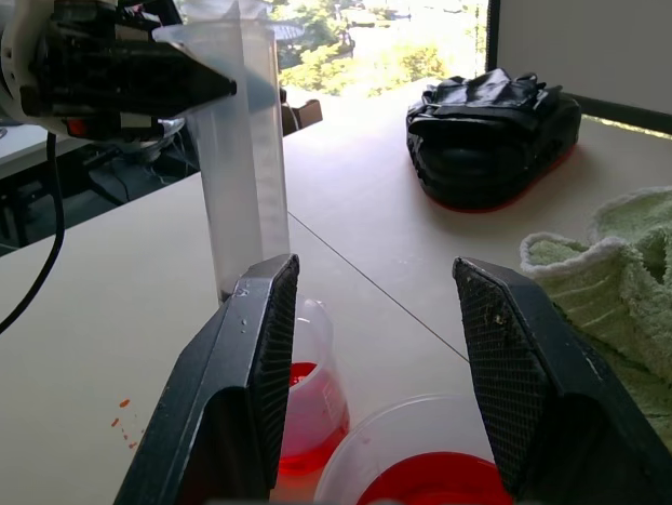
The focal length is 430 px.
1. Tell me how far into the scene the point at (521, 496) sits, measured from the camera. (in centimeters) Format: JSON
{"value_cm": 6.9}
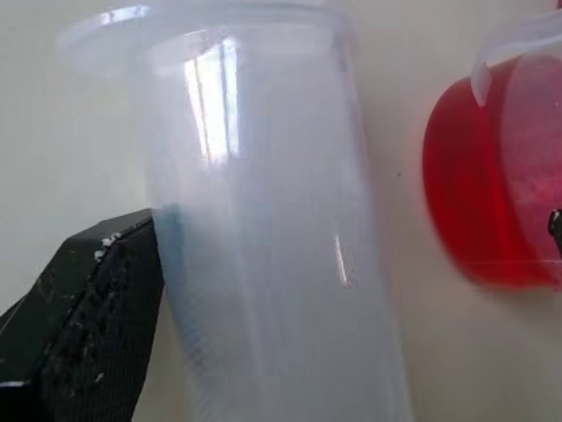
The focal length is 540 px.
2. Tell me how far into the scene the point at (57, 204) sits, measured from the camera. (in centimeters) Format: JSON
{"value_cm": 10.0}
